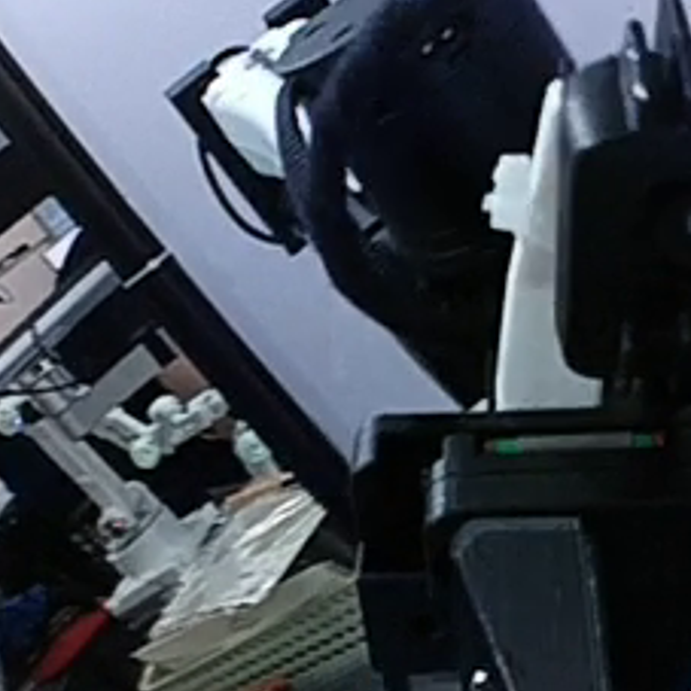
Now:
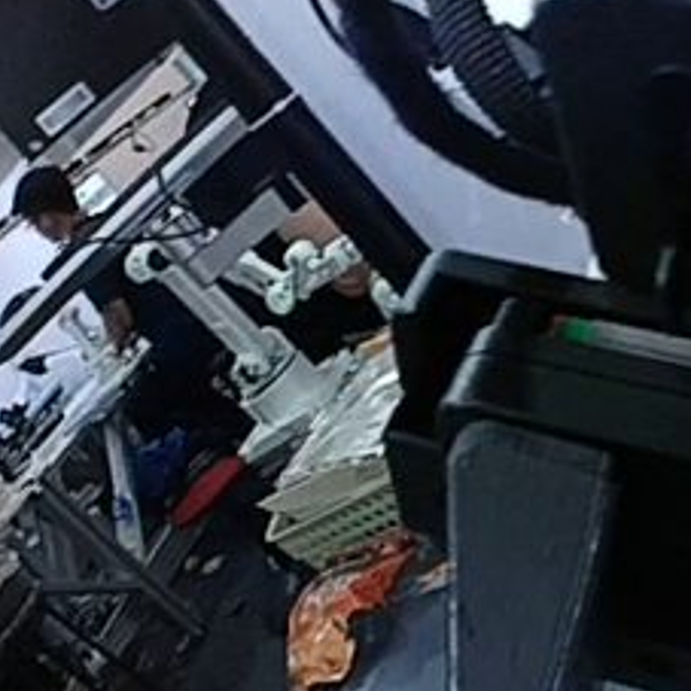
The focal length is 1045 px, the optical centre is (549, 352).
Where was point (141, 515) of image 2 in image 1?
[4, 672]
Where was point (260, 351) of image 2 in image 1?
[125, 505]
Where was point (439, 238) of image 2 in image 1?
[308, 393]
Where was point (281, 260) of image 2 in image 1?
[145, 414]
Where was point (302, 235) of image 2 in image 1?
[168, 390]
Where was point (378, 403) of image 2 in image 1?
[249, 554]
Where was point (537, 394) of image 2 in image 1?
moved
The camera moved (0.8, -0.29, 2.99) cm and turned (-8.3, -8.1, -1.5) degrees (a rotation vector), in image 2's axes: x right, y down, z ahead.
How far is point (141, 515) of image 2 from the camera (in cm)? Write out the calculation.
Same point in image 1: (4, 672)
Lens distortion: too large to triangulate
Depth by eye ≈ 331.6 cm
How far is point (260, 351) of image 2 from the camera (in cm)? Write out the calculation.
Same point in image 1: (125, 505)
Lens distortion: too large to triangulate
Depth by eye ≈ 130.5 cm
